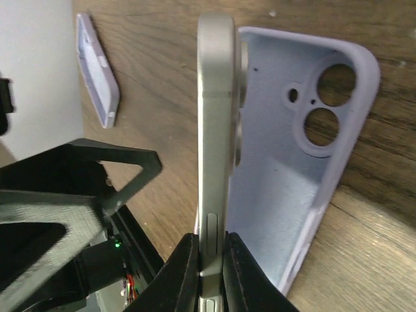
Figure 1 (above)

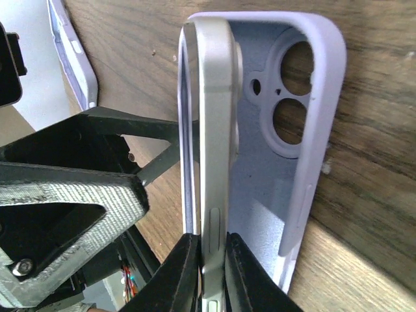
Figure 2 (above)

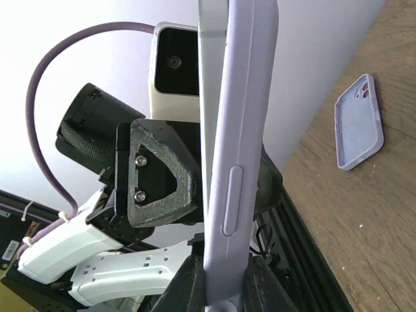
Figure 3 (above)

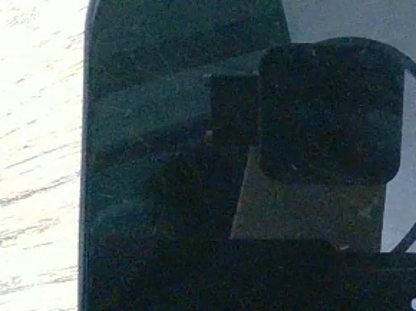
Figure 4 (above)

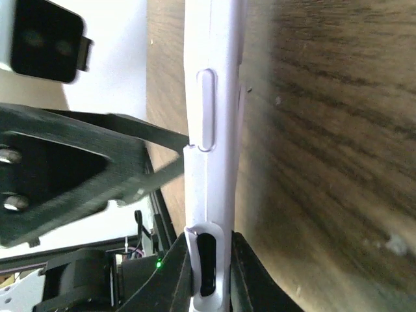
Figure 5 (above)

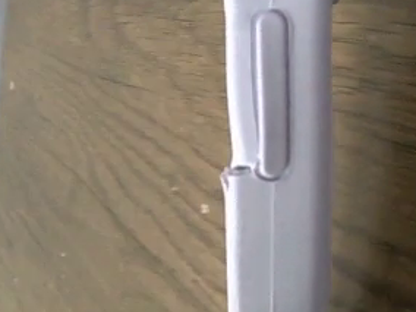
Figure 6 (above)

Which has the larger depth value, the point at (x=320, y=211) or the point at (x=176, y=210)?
the point at (x=176, y=210)
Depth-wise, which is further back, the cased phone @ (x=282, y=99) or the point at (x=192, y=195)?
the point at (x=192, y=195)
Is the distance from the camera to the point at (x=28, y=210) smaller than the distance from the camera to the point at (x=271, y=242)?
nope
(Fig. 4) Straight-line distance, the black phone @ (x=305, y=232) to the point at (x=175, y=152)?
roughly 23mm
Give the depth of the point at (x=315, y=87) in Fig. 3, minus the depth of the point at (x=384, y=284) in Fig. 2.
569mm
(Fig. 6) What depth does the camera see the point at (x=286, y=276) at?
roughly 65mm
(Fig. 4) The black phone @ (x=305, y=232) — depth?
roughly 85mm
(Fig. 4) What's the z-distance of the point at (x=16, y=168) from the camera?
roughly 162mm
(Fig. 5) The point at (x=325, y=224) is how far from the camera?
roughly 93mm
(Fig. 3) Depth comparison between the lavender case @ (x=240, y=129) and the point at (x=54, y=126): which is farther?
the point at (x=54, y=126)
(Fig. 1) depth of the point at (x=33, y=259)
roughly 117mm
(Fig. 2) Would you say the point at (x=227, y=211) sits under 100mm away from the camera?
yep
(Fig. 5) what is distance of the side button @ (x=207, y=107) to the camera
roughly 62mm
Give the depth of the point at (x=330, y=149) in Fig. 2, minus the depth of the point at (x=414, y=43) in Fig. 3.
-332mm
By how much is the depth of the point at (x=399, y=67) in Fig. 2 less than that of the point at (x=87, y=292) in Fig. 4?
28mm
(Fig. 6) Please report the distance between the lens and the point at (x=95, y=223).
roughly 302mm
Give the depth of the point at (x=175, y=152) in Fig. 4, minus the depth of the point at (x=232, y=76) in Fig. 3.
20mm
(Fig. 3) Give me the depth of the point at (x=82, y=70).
roughly 608mm
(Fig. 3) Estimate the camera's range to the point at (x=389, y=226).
roughly 327mm
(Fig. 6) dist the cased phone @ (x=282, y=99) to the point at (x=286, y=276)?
roughly 20mm
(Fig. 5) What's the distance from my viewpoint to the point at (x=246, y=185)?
roughly 146mm
